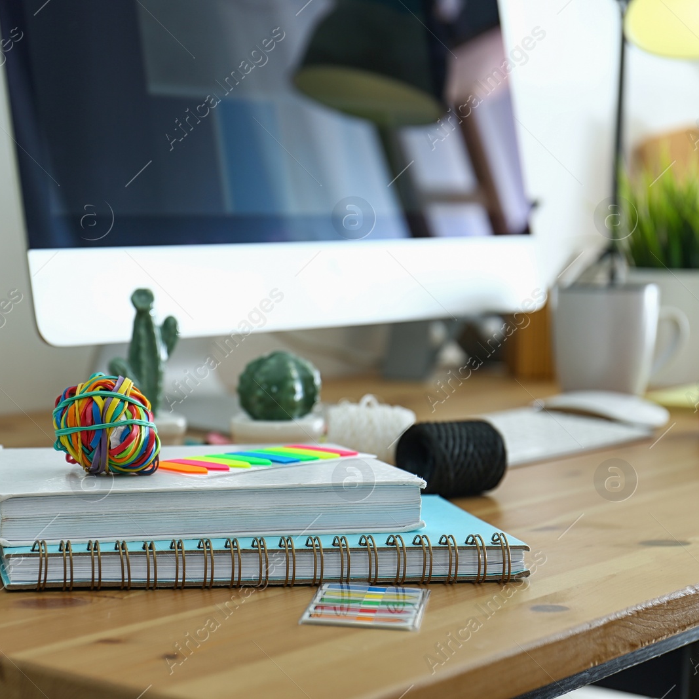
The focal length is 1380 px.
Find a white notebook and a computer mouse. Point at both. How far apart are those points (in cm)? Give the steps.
White notebook: pixel (182, 498), depth ≈ 62.8 cm
Computer mouse: pixel (610, 407), depth ≈ 104.3 cm
Difference across the image ≈ 31.3 cm
Depth difference = 104.3 − 62.8 = 41.5 cm
Distance = √(difference across the image² + depth difference²) = √(31.3² + 41.5²) = 52.0 cm
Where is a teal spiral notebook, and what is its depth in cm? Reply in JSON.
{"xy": [275, 559], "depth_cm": 62.0}
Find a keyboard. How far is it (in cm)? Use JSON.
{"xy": [558, 433], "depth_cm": 96.9}
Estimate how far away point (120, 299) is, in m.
0.881
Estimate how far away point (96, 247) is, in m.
0.876
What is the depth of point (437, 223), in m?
1.112
